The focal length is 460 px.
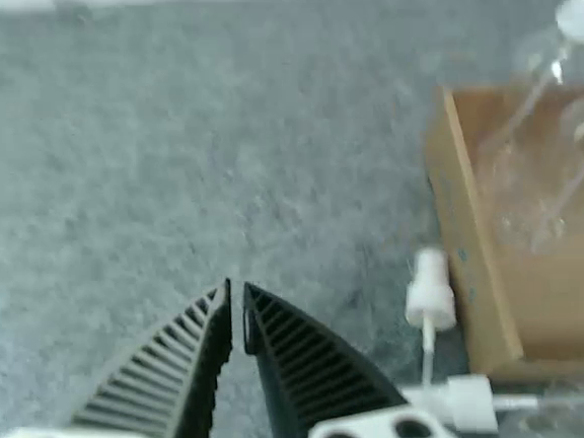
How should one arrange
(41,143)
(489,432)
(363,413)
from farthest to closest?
1. (41,143)
2. (489,432)
3. (363,413)

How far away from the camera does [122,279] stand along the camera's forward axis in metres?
0.258

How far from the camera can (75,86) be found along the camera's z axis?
323 mm

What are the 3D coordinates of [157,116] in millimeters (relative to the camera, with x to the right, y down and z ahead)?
(-90, -69, 304)

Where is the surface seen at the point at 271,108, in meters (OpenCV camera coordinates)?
(-0.014, -0.072, 0.300)

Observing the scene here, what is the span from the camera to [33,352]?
242 mm

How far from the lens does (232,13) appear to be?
1.114 feet

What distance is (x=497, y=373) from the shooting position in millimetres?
203

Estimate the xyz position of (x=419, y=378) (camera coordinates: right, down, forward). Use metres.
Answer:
(0.061, 0.077, 0.223)

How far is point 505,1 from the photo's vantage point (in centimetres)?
33.5

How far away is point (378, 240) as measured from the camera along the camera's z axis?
0.854ft

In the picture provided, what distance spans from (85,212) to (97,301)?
6.0 centimetres

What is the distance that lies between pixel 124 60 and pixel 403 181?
0.216 metres

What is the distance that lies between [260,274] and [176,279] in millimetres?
47

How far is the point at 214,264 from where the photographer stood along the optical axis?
10.12 inches

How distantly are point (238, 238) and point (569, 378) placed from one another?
17.9cm

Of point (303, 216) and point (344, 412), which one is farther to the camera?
point (303, 216)

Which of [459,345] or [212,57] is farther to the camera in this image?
[212,57]

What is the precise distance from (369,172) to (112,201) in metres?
0.159

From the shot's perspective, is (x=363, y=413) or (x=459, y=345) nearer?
(x=363, y=413)

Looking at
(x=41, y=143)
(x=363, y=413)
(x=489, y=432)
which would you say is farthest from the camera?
(x=41, y=143)

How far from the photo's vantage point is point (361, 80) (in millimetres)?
307

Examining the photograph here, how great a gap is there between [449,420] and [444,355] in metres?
0.042
